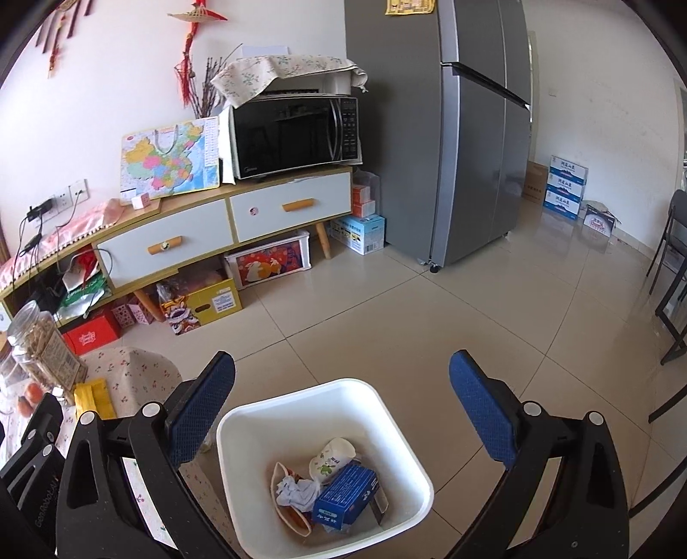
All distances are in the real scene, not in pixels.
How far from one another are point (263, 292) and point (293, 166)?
0.477m

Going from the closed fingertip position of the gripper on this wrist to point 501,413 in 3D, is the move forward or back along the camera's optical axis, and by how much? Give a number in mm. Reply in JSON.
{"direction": "back", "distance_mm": 67}

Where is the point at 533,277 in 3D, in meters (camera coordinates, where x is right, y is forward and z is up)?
(0.883, 1.007, 0.012)

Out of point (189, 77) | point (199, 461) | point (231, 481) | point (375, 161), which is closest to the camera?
point (231, 481)

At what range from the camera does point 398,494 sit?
0.977ft

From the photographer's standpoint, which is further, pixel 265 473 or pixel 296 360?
pixel 296 360

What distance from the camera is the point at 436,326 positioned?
812mm

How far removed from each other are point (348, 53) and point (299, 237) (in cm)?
93.4

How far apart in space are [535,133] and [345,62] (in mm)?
2568

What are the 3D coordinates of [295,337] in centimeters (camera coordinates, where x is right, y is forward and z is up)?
(-14.8, 79.3, -17.5)

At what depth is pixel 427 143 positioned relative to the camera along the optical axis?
835mm

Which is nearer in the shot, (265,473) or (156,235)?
(265,473)

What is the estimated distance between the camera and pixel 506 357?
67.1 centimetres

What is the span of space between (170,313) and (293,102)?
788 mm

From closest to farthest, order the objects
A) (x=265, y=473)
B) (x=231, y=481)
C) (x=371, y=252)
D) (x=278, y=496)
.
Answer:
1. (x=231, y=481)
2. (x=278, y=496)
3. (x=265, y=473)
4. (x=371, y=252)

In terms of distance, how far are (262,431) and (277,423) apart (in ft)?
0.090

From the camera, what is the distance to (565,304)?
2.752 ft

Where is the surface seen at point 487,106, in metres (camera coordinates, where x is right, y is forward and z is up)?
(0.560, 0.754, 0.676)

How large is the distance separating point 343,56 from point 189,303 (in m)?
1.275

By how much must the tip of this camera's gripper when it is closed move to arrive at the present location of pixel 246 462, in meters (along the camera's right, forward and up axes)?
(-0.145, 0.175, -0.232)

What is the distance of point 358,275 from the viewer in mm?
1066

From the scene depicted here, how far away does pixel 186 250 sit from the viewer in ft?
2.497

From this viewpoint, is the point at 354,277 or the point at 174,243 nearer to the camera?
the point at 174,243

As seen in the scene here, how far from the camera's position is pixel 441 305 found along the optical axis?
0.893 m

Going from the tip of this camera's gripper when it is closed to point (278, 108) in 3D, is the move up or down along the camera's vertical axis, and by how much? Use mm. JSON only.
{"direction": "up", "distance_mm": 573}

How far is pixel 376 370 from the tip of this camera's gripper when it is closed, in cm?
60.1

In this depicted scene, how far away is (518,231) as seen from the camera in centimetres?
145.0
